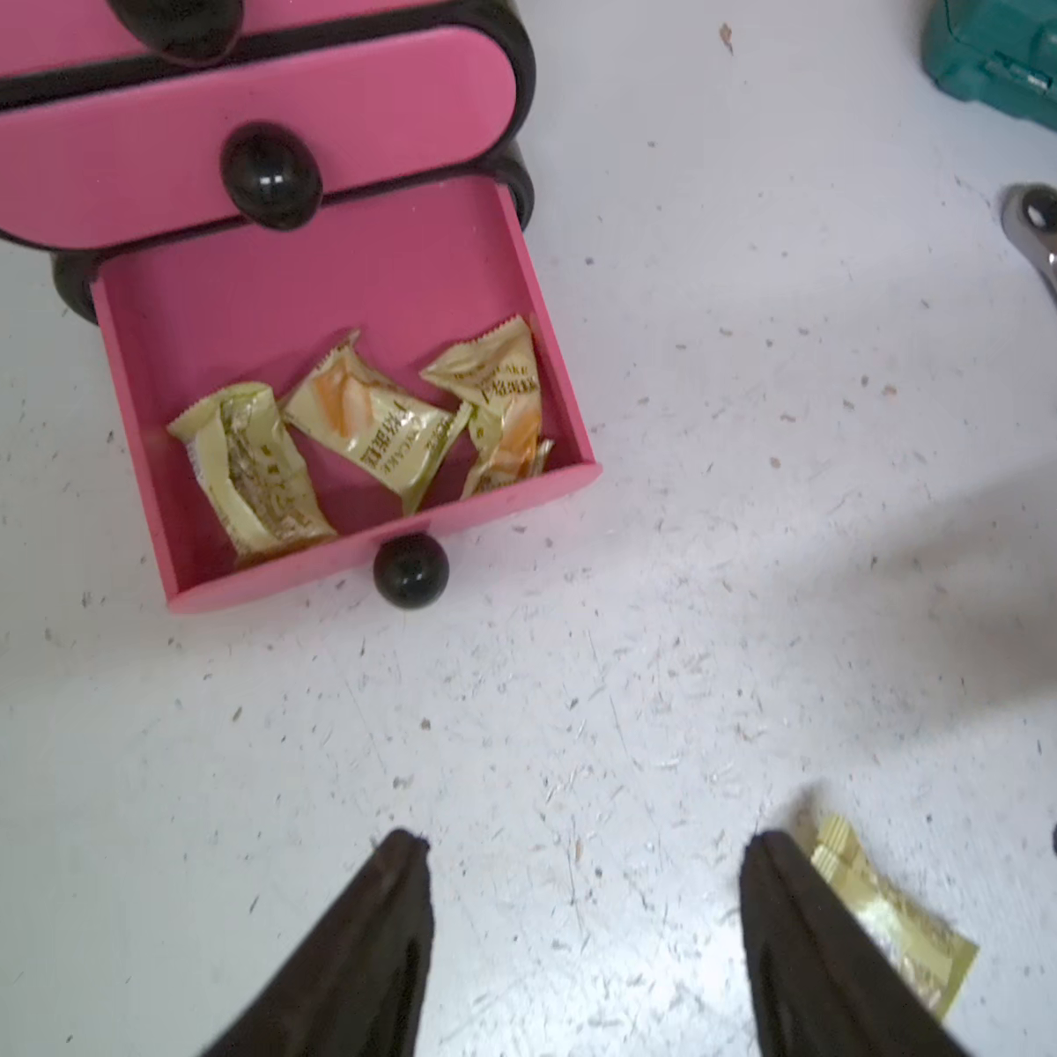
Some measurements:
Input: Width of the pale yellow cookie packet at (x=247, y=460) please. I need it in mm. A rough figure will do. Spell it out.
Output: forty millimetres
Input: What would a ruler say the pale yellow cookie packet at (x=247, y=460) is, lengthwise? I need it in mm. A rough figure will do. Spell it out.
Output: sixty-six millimetres
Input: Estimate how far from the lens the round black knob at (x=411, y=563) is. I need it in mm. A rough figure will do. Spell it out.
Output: two hundred thirty-eight millimetres
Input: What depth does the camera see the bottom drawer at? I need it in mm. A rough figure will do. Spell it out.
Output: two hundred seventy-two millimetres
